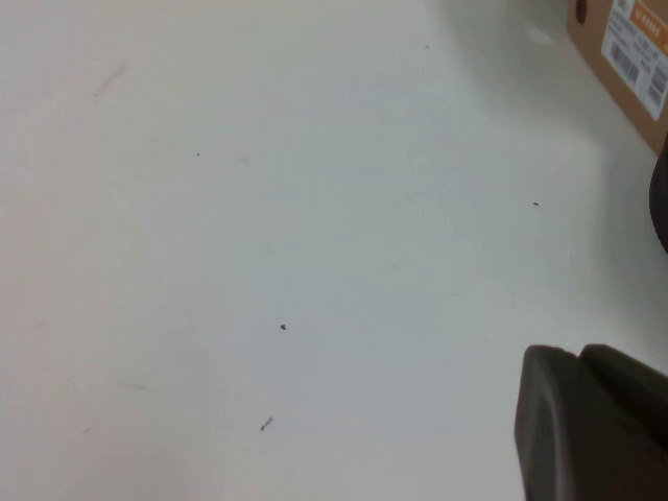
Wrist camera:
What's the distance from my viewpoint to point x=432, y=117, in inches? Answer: 13.3 inches
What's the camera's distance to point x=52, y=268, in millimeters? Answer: 292 millimeters
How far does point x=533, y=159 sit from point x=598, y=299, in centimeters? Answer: 8.2 centimeters
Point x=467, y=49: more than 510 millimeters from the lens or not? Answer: no
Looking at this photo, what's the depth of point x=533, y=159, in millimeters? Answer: 320 millimeters
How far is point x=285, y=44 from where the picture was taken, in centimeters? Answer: 37.8 centimeters
